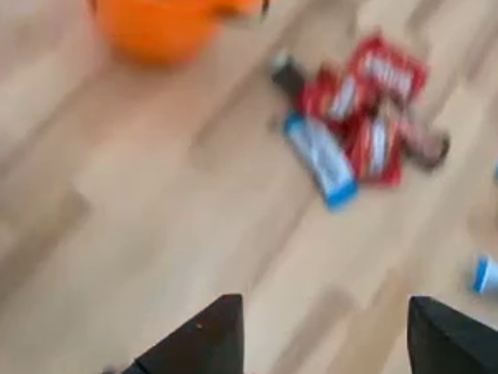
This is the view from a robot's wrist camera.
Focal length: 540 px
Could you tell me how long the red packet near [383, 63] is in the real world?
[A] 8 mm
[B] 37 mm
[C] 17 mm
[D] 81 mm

[D] 81 mm

